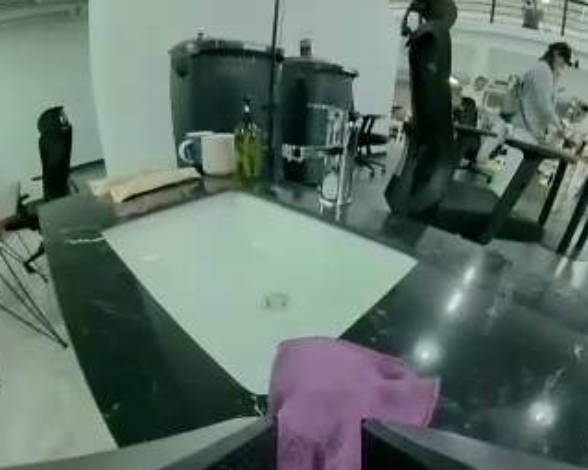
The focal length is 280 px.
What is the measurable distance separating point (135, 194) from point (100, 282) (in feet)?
1.094

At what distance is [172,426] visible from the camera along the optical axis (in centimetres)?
14.5

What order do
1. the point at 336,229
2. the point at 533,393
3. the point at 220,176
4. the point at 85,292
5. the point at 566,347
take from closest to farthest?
1. the point at 533,393
2. the point at 566,347
3. the point at 85,292
4. the point at 336,229
5. the point at 220,176

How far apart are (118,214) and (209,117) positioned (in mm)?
1052

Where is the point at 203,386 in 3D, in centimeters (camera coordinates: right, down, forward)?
(-6.6, 10.4, 17.5)

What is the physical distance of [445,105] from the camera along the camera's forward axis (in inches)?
29.37

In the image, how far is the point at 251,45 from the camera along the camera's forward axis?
4.248 ft

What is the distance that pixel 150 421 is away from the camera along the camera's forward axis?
0.147 m

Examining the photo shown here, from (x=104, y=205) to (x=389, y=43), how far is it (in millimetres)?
4391

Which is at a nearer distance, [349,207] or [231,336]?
[231,336]

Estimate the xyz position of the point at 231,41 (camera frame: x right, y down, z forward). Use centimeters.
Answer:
(-30.4, -92.6, 124.1)

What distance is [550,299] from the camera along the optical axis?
0.878 feet

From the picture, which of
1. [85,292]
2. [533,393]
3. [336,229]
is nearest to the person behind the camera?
[533,393]

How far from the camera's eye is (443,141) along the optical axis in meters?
0.795

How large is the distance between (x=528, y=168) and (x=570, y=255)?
188.4 cm

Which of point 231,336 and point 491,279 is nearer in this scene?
point 231,336

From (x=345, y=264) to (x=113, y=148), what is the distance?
3.683ft

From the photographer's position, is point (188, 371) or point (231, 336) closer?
point (188, 371)

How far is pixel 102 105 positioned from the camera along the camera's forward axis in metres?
0.966

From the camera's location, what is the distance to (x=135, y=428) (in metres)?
0.141

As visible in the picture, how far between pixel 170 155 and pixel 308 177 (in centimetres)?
116.1

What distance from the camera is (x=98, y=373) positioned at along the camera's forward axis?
178 millimetres

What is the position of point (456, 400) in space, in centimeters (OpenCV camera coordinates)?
(11.6, 11.5, 15.7)
